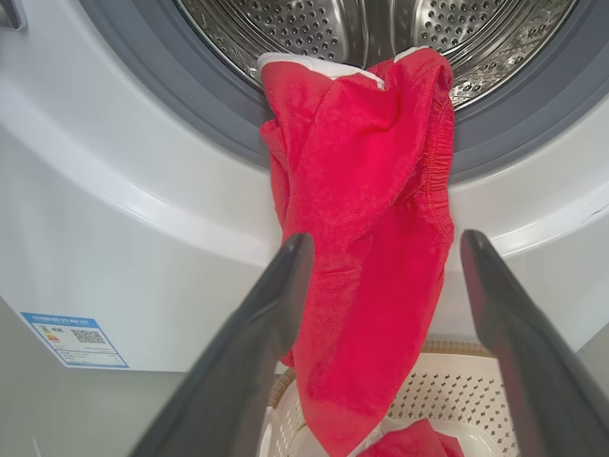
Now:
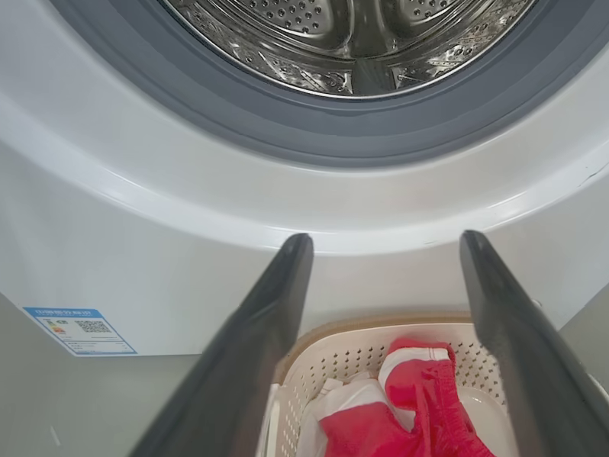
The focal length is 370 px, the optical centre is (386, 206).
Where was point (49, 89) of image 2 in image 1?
[74, 98]
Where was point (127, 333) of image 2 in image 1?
[120, 345]
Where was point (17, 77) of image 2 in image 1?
[45, 84]
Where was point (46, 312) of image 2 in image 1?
[43, 319]
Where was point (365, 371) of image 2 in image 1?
hidden
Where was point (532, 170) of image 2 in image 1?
[537, 204]
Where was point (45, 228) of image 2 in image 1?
[53, 233]
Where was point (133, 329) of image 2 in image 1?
[127, 341]
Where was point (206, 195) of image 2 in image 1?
[215, 210]
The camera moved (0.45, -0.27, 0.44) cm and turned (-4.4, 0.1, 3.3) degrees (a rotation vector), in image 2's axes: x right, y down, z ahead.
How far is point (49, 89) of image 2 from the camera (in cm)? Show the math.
In image 1: (74, 98)
Lens distortion: too large to triangulate
Estimated depth ≈ 23.4 cm
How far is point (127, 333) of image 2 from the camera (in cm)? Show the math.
In image 1: (120, 345)
Lens distortion: too large to triangulate
Estimated depth ≈ 40.7 cm
